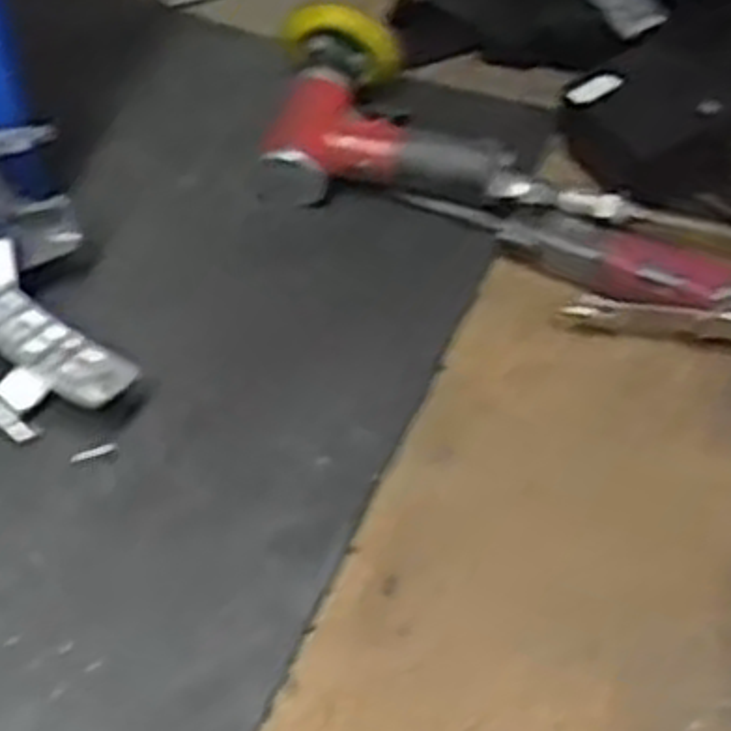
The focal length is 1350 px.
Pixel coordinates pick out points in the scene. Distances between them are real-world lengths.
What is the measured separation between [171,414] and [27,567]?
0.104 metres

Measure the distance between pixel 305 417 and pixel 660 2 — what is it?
0.353 m

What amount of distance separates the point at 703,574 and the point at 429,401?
0.534ft

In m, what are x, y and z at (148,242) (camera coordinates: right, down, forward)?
(-0.117, -0.067, 0.728)

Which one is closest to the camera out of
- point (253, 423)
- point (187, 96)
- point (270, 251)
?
point (253, 423)

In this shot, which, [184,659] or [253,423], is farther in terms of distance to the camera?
[253,423]

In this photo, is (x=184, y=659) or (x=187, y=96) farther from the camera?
(x=187, y=96)

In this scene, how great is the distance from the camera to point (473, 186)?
75.4 cm

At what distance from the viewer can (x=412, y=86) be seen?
0.822 meters

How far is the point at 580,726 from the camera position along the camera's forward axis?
571 millimetres

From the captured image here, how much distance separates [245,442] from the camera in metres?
0.656

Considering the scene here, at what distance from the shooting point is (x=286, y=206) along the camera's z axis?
76.2 centimetres

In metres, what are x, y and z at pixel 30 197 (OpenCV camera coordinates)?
(-0.171, -0.086, 0.689)

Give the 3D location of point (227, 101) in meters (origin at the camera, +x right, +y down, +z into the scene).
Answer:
(-0.083, -0.159, 0.815)

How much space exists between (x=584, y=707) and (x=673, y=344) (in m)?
0.207

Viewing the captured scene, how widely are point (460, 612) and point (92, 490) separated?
0.184 metres

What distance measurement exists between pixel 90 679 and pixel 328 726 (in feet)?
0.342

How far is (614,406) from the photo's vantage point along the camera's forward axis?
2.244 feet

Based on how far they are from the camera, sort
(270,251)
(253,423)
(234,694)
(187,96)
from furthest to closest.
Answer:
(187,96)
(270,251)
(253,423)
(234,694)

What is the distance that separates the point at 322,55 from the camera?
31.66 inches

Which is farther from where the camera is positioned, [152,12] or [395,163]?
[152,12]

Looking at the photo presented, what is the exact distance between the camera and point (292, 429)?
0.663 metres

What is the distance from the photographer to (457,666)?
58.8cm
